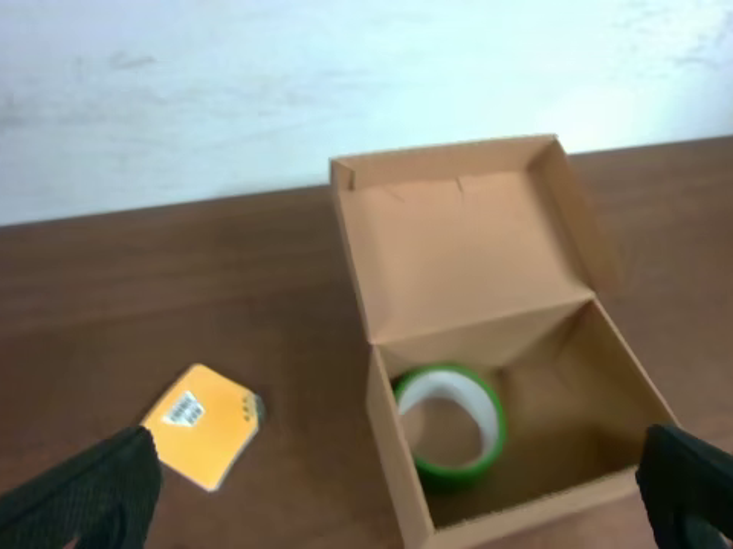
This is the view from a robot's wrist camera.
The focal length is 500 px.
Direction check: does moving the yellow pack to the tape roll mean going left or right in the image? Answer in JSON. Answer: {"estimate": "right"}
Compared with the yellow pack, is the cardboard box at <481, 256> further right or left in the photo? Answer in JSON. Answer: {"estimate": "right"}
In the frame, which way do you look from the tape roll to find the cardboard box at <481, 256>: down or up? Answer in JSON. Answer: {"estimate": "up"}
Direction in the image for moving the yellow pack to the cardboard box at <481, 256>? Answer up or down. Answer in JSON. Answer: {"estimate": "up"}
